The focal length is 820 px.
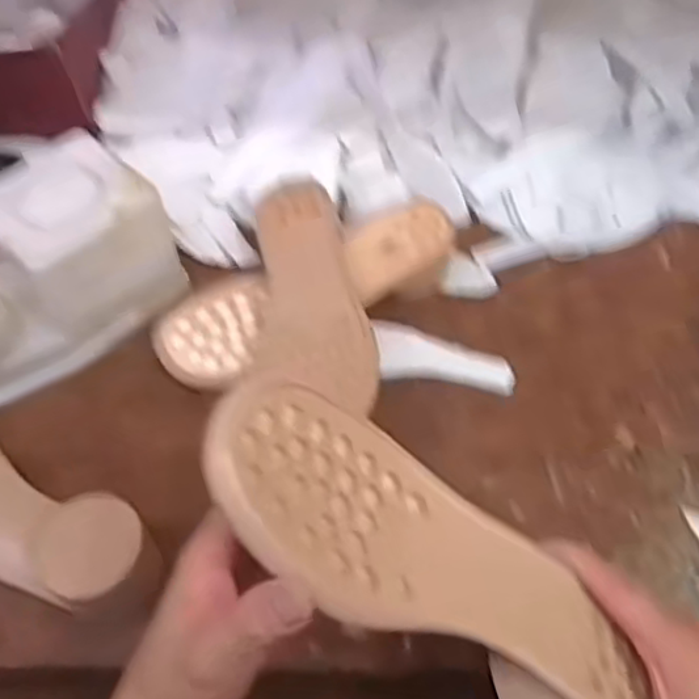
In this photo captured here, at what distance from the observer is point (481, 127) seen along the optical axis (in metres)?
0.737

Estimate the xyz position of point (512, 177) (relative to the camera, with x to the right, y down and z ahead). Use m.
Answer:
(0.144, -0.153, 0.730)

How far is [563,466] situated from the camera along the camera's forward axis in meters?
0.595

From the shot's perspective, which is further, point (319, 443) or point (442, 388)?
point (442, 388)

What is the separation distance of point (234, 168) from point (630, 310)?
0.359 meters

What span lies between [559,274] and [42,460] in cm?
43.8

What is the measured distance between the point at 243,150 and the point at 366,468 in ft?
1.405

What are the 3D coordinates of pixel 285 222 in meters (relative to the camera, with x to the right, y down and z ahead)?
(-0.052, -0.104, 0.664)

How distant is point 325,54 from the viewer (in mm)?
750

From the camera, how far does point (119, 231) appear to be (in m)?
0.592

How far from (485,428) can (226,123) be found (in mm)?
359

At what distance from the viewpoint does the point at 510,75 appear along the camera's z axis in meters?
0.737

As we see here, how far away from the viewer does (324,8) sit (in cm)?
75.4

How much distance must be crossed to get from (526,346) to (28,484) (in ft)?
1.271

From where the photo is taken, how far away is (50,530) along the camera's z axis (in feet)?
1.708

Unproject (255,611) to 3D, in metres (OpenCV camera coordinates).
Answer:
(-0.038, 0.104, 0.327)

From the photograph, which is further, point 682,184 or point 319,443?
point 682,184

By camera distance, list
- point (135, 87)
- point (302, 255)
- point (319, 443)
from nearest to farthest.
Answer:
1. point (319, 443)
2. point (302, 255)
3. point (135, 87)

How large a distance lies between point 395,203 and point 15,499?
0.397 metres

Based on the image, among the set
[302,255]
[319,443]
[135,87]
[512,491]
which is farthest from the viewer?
[135,87]

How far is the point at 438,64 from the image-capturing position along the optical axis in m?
0.735

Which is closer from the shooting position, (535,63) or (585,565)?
(585,565)

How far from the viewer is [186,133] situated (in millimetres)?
725
